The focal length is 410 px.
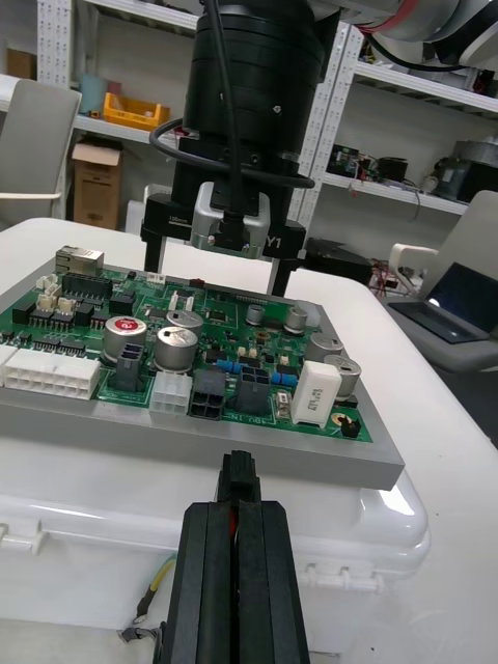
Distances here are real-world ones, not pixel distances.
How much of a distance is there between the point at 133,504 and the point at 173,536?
2.2 cm

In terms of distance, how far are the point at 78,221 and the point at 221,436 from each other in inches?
99.67

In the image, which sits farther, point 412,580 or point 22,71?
point 22,71

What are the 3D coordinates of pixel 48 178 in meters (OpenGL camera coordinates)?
(-0.577, 0.444, -1.183)

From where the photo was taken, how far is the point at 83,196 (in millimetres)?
2322

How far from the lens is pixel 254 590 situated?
8.3 cm

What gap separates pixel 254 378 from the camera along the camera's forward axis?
0.543 feet

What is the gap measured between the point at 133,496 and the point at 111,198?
2.443 m

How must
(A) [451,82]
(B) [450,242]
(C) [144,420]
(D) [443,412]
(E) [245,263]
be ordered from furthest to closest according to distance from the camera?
(A) [451,82] > (B) [450,242] > (E) [245,263] > (D) [443,412] > (C) [144,420]

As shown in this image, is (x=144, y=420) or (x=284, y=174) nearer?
(x=144, y=420)

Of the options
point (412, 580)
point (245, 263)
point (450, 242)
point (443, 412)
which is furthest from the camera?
point (450, 242)

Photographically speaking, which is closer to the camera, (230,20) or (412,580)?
(230,20)

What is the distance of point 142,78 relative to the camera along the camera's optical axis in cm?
246.0

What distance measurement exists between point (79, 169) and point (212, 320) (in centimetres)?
237.4

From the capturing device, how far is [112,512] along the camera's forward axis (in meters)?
0.165

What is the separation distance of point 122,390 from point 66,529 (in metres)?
0.064

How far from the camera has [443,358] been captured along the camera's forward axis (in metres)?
1.335

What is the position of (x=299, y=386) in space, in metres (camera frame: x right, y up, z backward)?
(0.022, -0.023, -0.168)

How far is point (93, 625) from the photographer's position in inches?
8.42

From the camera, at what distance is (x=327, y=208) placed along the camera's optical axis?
284.6 centimetres

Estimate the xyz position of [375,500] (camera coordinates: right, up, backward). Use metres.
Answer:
(0.058, -0.077, -0.183)

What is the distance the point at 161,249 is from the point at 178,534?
0.724 feet

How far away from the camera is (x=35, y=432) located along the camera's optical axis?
150mm
